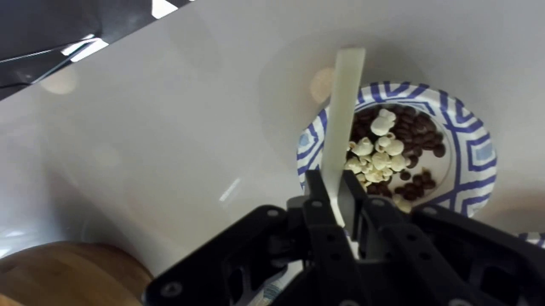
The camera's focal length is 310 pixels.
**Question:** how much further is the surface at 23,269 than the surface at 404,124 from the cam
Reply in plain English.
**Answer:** The surface at 23,269 sits 4.7 inches further back.

